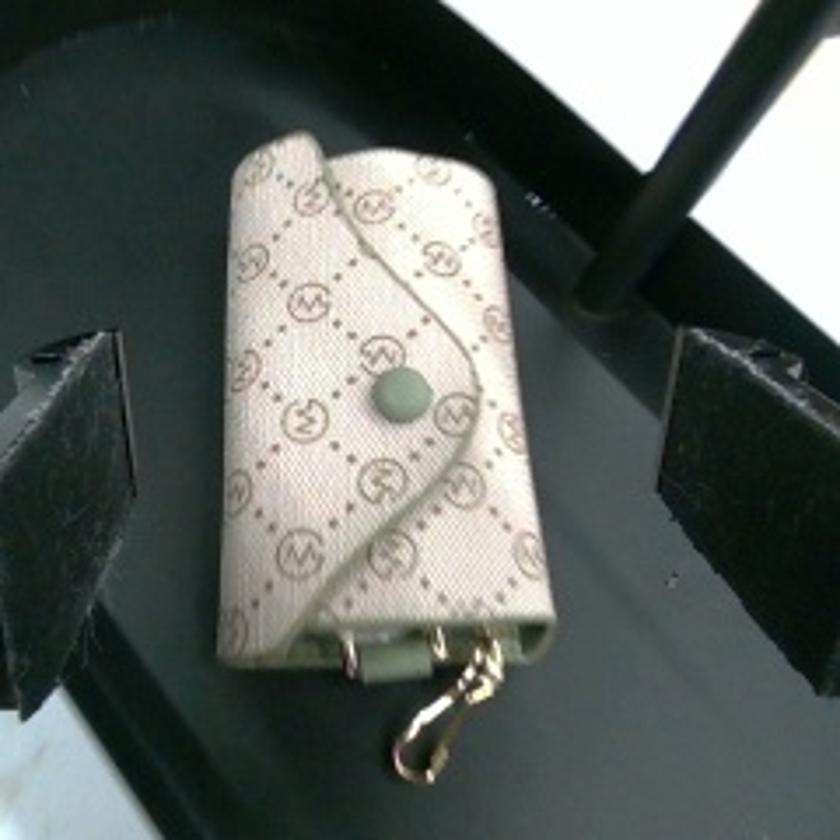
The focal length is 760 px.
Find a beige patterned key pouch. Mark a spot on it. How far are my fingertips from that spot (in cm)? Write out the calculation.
Where the fingertips would meet: at (395, 463), depth ≈ 11.2 cm
Beige patterned key pouch: at (383, 568), depth ≈ 12.8 cm
Ahead = object depth - fingertip depth = 12.8 - 11.2 = 1.6 cm
Right of the fingertips ≈ -0.1 cm
Down from the fingertips ≈ 1.9 cm
Total distance = √(ahead² + right² + down²) = √(1.6² + (-0.1)² + 1.9²) = 2.5 cm
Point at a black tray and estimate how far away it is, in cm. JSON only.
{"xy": [43, 127], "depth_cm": 19.6}
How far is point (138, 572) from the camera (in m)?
0.15
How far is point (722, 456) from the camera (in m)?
0.10
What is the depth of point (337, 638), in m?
0.14
